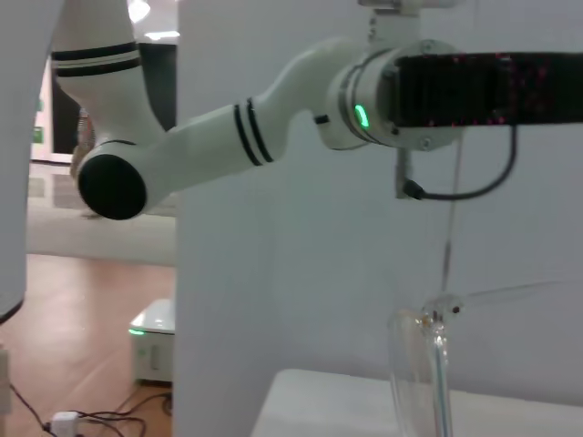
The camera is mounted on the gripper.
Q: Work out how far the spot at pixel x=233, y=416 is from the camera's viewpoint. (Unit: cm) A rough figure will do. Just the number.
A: 86
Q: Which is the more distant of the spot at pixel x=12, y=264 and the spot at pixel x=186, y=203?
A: spot at pixel x=186, y=203
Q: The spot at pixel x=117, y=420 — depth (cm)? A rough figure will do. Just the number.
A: 205
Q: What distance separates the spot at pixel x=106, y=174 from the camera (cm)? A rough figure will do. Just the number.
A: 46
